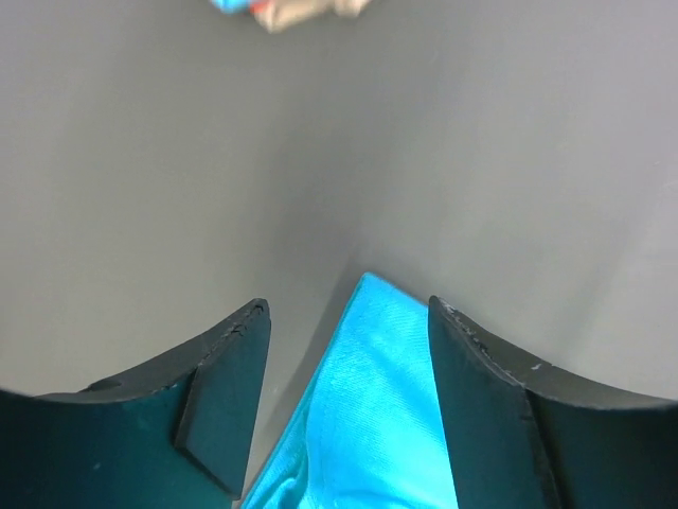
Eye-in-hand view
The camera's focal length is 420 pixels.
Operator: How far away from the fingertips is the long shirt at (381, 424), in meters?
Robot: 0.091 metres.
